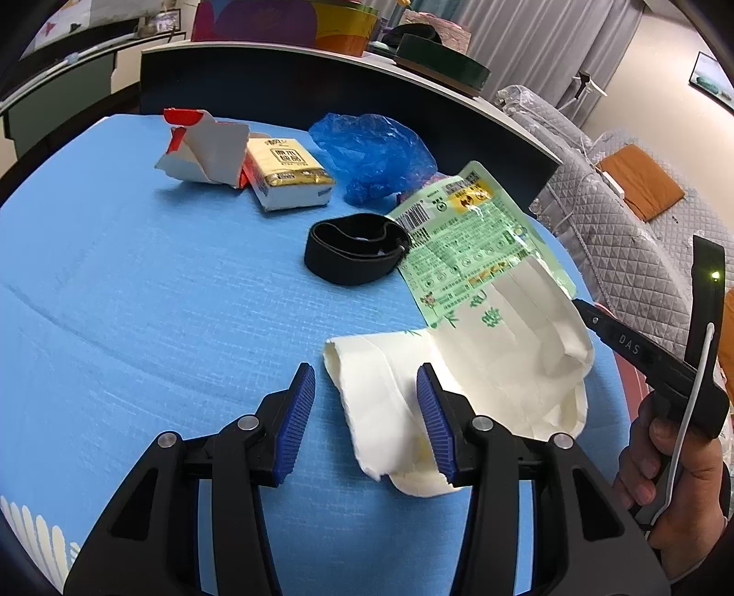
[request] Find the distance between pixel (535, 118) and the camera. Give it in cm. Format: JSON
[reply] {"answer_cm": 120.0}
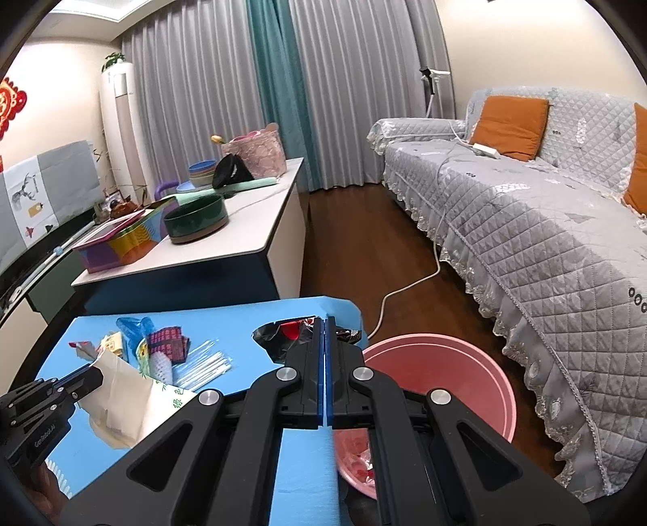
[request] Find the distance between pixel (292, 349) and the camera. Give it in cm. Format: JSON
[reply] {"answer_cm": 9.5}
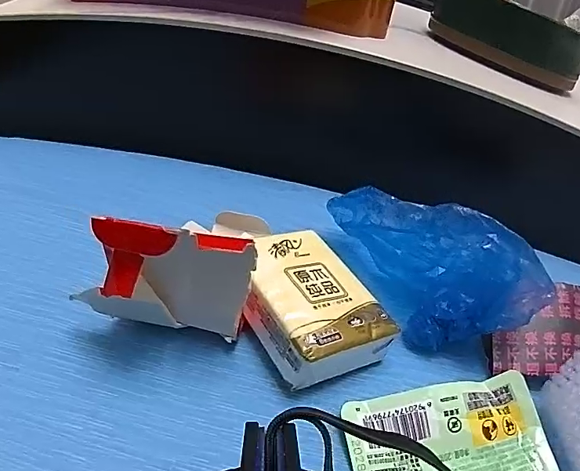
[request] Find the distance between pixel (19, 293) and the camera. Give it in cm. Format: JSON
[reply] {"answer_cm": 21.0}
